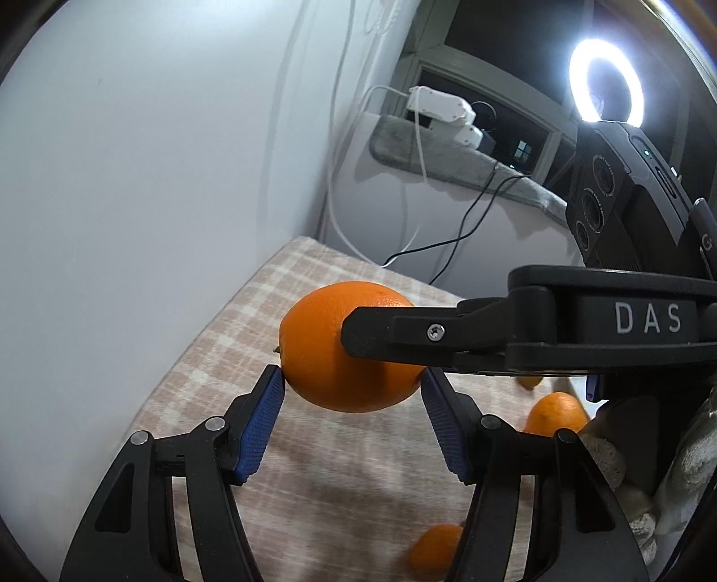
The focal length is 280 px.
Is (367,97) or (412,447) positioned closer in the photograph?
(412,447)

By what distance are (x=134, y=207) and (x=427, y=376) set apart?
0.501ft

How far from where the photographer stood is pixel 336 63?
23.3cm

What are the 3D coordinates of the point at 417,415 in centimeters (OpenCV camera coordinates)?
(5.0, 9.2, 19.6)

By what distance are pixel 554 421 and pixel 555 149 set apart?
4.218 feet

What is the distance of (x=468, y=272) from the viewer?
1.635 feet

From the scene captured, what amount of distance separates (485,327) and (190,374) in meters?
0.189

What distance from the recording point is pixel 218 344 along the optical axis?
19.8 cm

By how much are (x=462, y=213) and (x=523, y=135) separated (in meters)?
0.949

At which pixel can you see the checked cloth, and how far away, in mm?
(313,469), 142 mm

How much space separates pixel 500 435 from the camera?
2.63 inches

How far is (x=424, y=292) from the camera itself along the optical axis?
13.49 inches

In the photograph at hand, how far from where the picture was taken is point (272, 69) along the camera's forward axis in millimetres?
141

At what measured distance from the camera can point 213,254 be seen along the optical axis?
187 millimetres

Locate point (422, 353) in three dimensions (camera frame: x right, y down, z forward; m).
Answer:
(0.021, 0.017, 0.081)

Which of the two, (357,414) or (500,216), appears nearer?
(357,414)

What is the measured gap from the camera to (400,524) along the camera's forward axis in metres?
0.124

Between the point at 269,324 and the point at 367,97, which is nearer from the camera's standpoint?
the point at 269,324
